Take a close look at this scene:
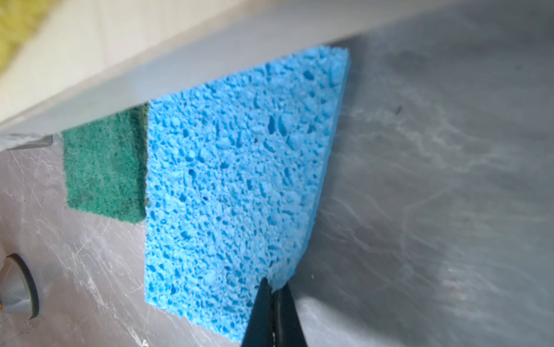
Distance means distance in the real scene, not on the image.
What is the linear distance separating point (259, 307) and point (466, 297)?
71mm

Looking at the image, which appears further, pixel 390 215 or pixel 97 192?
pixel 97 192

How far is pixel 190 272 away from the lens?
96 millimetres

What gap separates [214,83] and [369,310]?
0.340 feet

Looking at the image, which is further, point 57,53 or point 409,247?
point 409,247

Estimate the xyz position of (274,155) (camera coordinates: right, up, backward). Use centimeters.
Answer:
(-0.1, 0.6, -7.4)

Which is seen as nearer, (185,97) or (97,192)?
(185,97)

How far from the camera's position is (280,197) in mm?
76

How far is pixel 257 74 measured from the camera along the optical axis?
0.232 feet

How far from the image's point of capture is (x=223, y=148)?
0.080 meters

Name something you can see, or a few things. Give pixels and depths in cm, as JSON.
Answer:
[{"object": "blue sponge", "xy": [233, 185], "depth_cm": 8.2}, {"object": "green sponge", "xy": [104, 172], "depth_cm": 11.7}, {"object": "counter", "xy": [439, 179], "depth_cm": 7.3}]

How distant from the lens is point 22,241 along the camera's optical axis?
0.777ft

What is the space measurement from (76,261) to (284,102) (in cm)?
23.8

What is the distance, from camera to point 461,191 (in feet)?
0.233

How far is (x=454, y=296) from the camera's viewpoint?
7.7 centimetres

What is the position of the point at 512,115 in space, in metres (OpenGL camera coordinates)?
(0.069, 0.016, -0.063)

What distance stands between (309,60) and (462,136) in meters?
0.054

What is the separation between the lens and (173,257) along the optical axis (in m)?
0.098
